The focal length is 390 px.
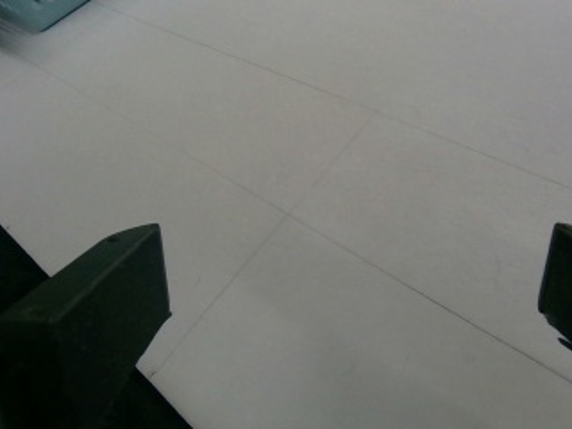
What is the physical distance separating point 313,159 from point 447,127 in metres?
0.085

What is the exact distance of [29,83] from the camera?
1.169 feet

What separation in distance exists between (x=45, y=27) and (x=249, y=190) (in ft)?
1.031

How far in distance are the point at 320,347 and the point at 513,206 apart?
12.4cm

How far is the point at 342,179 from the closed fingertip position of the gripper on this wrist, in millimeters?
122

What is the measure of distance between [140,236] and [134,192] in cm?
19.1

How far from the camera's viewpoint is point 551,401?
0.484ft

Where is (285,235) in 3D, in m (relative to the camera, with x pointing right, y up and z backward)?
(0.000, -0.011, -0.217)

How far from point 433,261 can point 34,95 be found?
13.67 inches

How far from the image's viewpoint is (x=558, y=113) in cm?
21.9

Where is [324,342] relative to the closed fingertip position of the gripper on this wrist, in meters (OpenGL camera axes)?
(0.001, -0.054, -0.070)

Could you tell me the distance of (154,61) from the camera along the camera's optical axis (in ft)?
1.100

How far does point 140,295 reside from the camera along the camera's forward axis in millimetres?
78

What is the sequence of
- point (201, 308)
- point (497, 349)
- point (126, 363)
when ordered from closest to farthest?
point (126, 363), point (497, 349), point (201, 308)

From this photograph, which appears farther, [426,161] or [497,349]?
[426,161]

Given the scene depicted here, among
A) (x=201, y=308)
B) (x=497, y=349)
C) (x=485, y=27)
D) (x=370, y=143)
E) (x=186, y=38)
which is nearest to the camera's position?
(x=497, y=349)

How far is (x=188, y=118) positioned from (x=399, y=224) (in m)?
0.172

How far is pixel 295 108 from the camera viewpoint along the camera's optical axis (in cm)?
26.9

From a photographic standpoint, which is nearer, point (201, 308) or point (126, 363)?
point (126, 363)

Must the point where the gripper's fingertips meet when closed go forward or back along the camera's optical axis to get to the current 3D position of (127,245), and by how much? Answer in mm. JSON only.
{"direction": "back", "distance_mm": 32}

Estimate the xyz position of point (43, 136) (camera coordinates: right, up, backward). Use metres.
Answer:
(-0.185, 0.060, -0.311)

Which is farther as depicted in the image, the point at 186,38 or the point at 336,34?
the point at 186,38

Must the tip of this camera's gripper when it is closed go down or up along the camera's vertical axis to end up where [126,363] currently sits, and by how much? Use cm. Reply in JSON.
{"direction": "down", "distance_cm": 2.1}

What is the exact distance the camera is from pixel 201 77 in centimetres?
31.0

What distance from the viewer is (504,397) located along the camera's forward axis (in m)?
0.152

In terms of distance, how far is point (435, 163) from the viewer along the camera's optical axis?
220 millimetres

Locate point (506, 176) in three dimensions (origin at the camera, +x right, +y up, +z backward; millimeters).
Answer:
(122, 21, -205)
